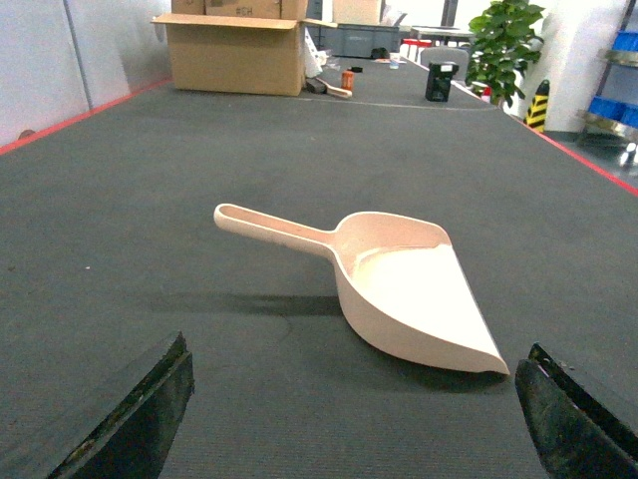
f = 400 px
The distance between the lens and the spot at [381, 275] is 47.9 centimetres.
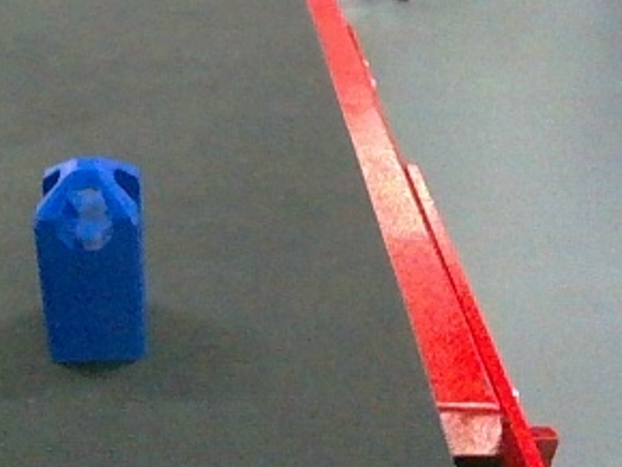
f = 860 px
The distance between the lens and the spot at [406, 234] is 52.5 centimetres.
